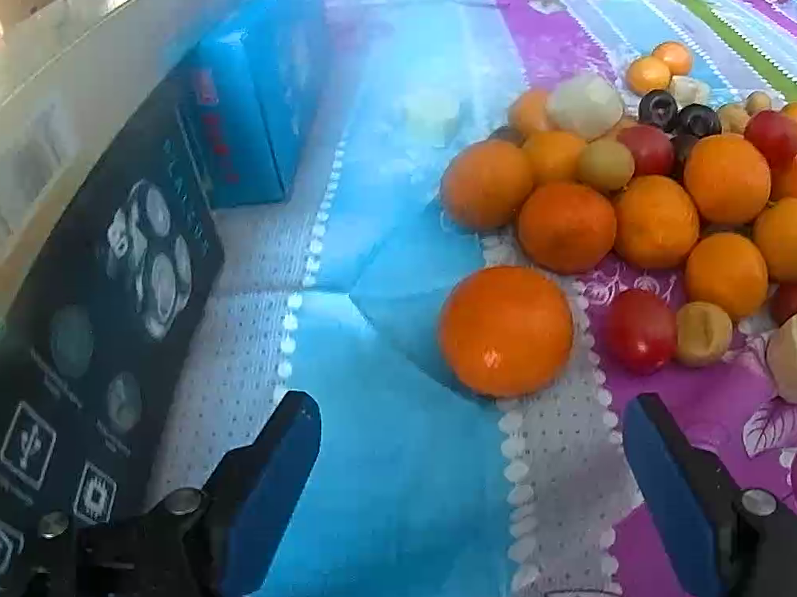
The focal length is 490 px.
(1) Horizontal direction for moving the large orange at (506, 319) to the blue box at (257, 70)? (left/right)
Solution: Left
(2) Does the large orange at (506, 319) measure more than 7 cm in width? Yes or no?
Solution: No
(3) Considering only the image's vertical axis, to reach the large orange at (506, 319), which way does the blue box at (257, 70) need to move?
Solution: Down
